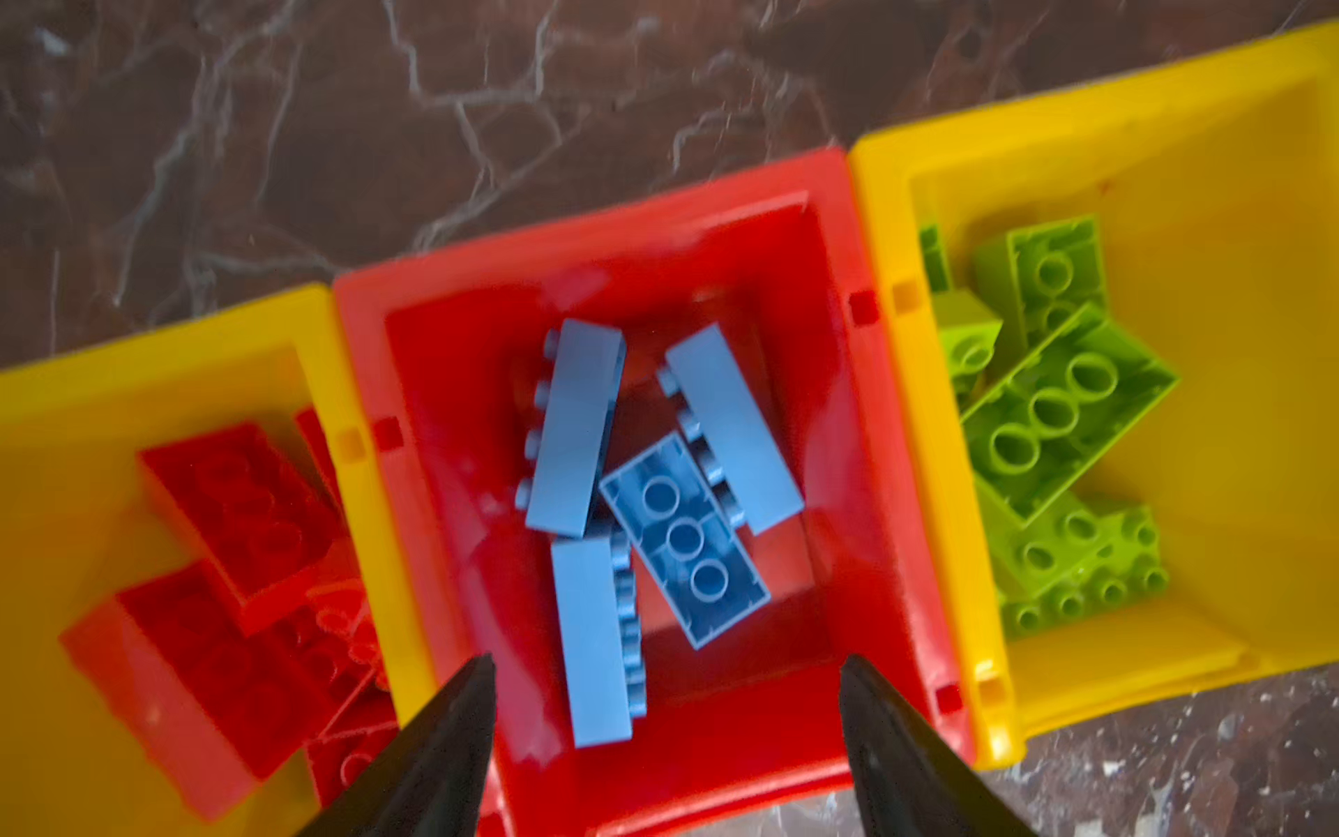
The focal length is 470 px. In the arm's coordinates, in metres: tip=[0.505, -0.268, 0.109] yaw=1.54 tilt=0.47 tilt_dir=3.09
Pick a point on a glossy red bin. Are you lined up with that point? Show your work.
Glossy red bin: at (724, 768)
Going straight down, the gripper lands at: (660, 574)
Error right in the picture ≈ 0.020 m
Error up in the picture ≈ -0.057 m
Picture right, in the arm's axes = (cos(yaw), sin(yaw)) = (cos(1.54), sin(1.54)) = (0.031, 1.000)
Picture up, in the arm's axes = (-sin(yaw), cos(yaw)) = (-1.000, 0.031)
Move = error right × picture right + error up × picture up = 0.020 × (0.031, 1.000) + (-0.057) × (-1.000, 0.031) = (0.058, 0.018) m
New position = tip + move = (0.505, -0.268) + (0.058, 0.018) = (0.563, -0.250) m
Distance to move = √(0.058² + 0.018²) = 0.061 m
Lined up (within 0.02 m)? 0.061 ≥ 0.02, so no
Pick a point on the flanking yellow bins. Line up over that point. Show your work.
Flanking yellow bins: at (1194, 182)
Going straight down, the gripper lands at: (660, 574)
Error right in the picture ≈ 0.157 m
Error up in the picture ≈ 0.114 m
Picture right, in the arm's axes = (cos(yaw), sin(yaw)) = (cos(1.54), sin(1.54)) = (0.031, 1.000)
Picture up, in the arm's axes = (-sin(yaw), cos(yaw)) = (-1.000, 0.031)
Move = error right × picture right + error up × picture up = 0.157 × (0.031, 1.000) + 0.114 × (-1.000, 0.031) = (-0.109, 0.161) m
New position = tip + move = (0.505, -0.268) + (-0.109, 0.161) = (0.396, -0.107) m
Distance to move = √((-0.109)² + 0.161²) = 0.194 m
Lined up before moving (within 0.02 m)? 0.194 ≥ 0.02, so no
